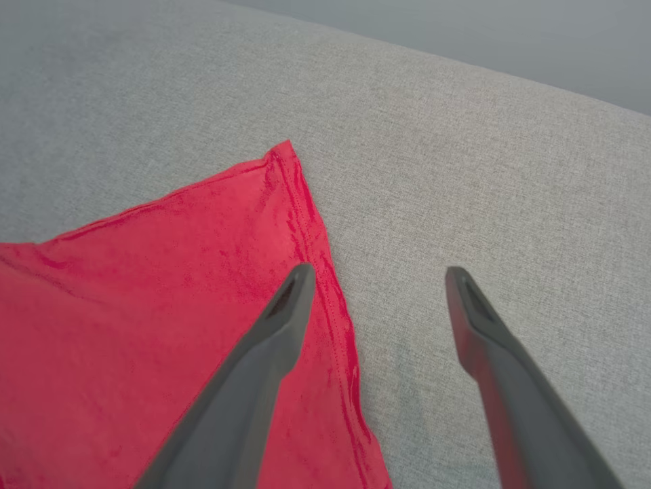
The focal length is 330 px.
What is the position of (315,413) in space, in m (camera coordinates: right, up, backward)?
(-0.006, -0.104, -0.208)

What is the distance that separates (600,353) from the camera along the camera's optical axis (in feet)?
0.647

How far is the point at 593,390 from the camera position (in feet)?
0.625

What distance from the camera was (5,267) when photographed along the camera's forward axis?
0.888 ft

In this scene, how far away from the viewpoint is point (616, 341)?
0.650 ft

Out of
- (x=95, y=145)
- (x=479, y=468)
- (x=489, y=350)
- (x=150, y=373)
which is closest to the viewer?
(x=489, y=350)

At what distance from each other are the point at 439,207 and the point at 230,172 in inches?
6.51

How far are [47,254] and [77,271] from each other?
3.2cm

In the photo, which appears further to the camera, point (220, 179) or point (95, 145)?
point (95, 145)

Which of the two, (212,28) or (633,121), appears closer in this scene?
(633,121)

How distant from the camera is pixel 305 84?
30.8 centimetres

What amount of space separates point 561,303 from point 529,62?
0.372m

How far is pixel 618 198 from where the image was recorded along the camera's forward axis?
0.234 m

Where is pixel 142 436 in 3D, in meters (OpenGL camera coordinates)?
(-0.114, -0.120, -0.219)

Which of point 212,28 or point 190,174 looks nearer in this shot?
point 190,174

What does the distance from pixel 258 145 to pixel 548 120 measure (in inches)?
9.98

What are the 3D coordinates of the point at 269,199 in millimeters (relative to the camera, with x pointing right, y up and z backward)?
(-41, 34, -259)

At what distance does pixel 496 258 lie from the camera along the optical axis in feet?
0.743

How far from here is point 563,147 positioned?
0.257 m

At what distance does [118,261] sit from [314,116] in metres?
0.190

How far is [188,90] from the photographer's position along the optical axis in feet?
1.035

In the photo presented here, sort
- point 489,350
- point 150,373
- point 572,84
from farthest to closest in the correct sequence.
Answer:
point 572,84 → point 150,373 → point 489,350

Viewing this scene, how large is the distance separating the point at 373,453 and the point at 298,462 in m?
0.045
